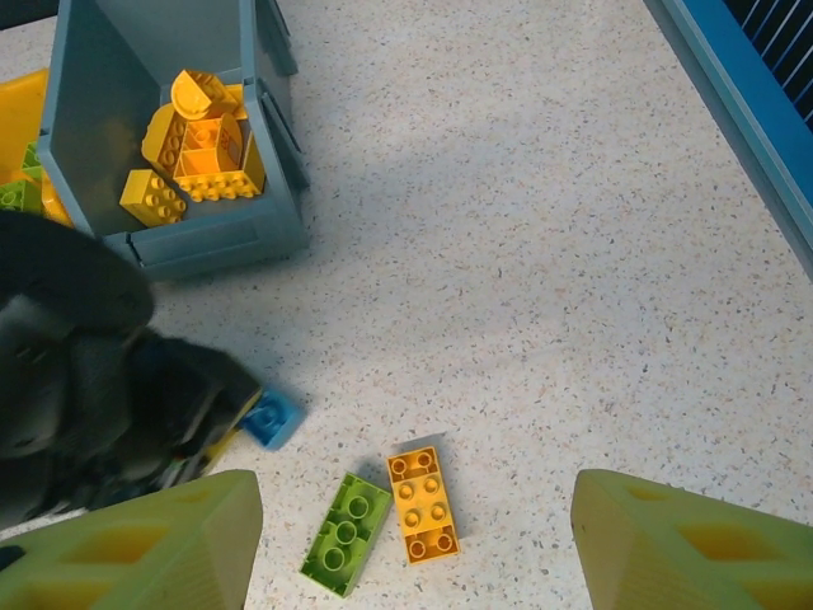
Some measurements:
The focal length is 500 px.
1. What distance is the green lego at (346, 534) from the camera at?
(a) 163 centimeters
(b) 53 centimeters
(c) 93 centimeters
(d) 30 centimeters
(d) 30 centimeters
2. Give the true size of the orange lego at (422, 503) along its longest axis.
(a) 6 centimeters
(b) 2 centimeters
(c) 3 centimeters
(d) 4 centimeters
(a) 6 centimeters
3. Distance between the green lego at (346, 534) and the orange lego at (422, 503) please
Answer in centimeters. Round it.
5 centimeters
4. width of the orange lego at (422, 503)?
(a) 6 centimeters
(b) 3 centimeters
(b) 3 centimeters
